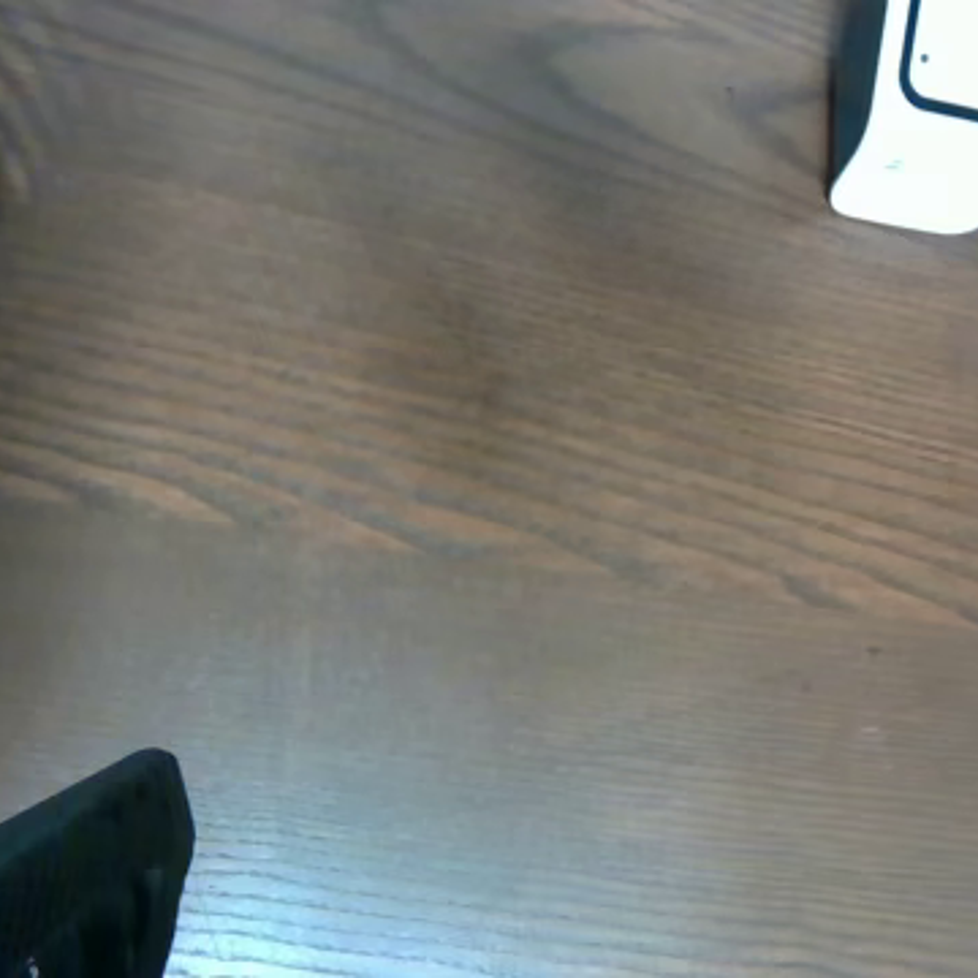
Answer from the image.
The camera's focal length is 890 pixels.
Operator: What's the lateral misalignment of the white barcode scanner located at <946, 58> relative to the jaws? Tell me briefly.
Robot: Estimate: 154 millimeters to the right.
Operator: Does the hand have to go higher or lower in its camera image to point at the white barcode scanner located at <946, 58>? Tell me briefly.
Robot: Looks like up.
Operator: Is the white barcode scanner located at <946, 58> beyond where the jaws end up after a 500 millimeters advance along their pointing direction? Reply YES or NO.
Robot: NO
